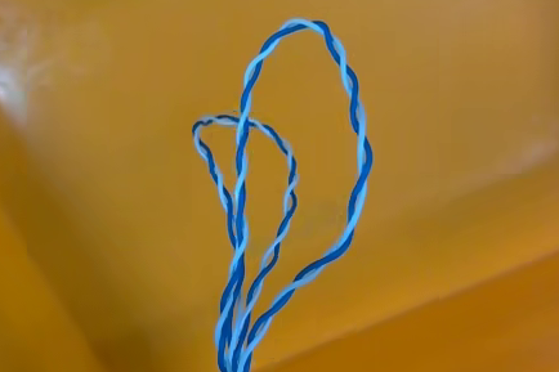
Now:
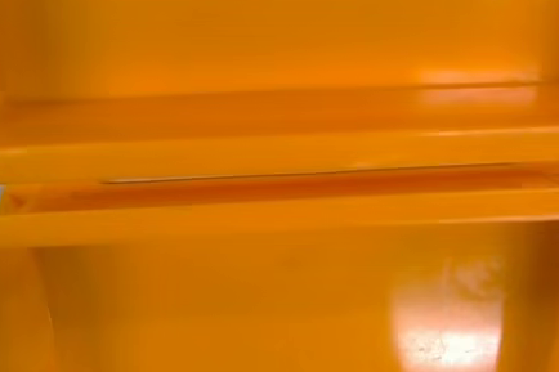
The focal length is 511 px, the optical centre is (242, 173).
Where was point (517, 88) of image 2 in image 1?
out of view
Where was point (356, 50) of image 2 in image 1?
[425, 272]
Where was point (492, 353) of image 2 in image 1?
out of view
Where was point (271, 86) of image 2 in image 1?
[360, 328]
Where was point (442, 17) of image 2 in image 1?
[495, 215]
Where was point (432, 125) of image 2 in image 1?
[534, 367]
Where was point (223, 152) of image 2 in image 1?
out of view
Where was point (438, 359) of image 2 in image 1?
out of view
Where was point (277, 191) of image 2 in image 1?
out of view
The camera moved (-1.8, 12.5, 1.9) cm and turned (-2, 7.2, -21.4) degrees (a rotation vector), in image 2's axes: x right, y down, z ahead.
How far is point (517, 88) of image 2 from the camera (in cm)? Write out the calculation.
Match in image 1: out of view, so can't triangulate
Depth by eye ≈ 25.4 cm
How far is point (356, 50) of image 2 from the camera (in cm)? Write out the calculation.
Match in image 1: (425, 272)
Lens distortion: small
Corrected for the turn = (425, 272) rotated by (2, -7.2, 21.4) degrees = (313, 297)
Disparity in y = 297 - 50 = 247 px
Pixels from centre = 297 - 173 = 124 px
Depth = (focal length · move down - pixels from centre · move ahead) / disparity = (511 · 12.5 - 124 · 1.9) / 247 = (6387.5 - 235.6) / 247 = 6151.9 / 247 = 24.9 cm
